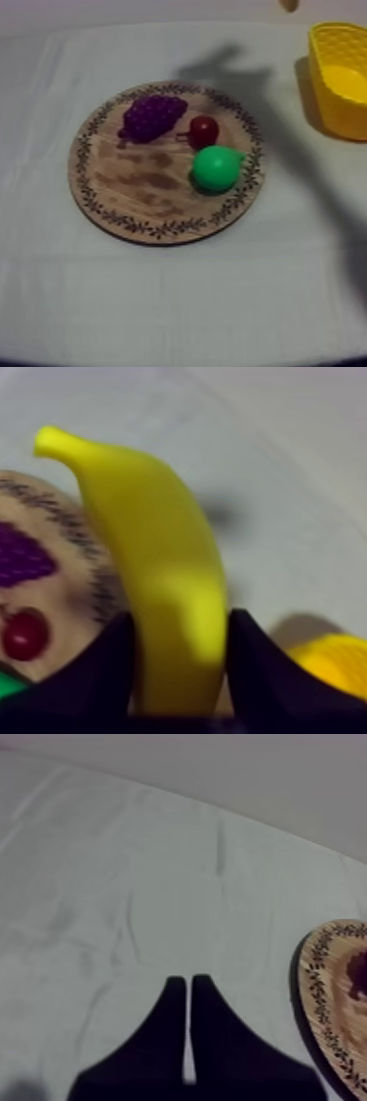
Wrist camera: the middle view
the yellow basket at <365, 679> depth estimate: 14 inches
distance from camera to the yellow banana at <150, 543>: 5 inches
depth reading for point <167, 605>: 5 inches
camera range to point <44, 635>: 13 inches
